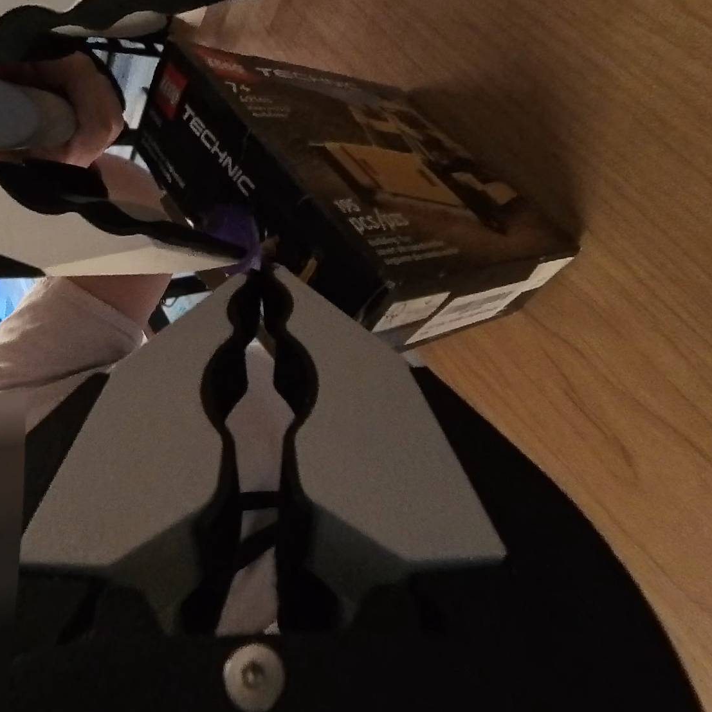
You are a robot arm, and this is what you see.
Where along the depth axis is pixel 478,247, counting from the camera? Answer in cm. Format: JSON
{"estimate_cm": 17.4}
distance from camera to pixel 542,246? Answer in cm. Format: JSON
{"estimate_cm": 21.1}
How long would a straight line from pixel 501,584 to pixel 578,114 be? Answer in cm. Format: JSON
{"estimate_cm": 21.6}
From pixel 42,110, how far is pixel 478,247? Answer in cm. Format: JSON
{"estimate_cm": 16.6}
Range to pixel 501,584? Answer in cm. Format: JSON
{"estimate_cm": 6.8}
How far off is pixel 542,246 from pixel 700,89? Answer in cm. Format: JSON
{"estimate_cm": 7.4}
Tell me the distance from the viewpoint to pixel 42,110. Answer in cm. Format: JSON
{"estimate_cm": 17.1}
